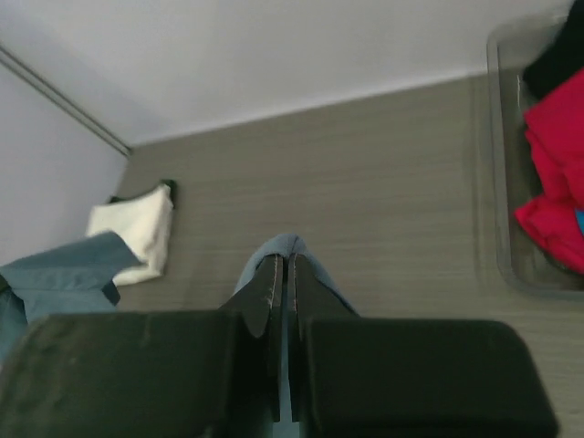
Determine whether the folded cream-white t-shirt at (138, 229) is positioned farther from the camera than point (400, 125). yes
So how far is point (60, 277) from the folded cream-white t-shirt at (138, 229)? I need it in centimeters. about 38.5 centimeters
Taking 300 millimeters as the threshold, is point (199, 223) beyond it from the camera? yes
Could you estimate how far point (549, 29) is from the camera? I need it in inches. about 20.9 inches
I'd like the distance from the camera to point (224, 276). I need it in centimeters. about 64.1 centimeters
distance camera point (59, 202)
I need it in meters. about 0.860 meters
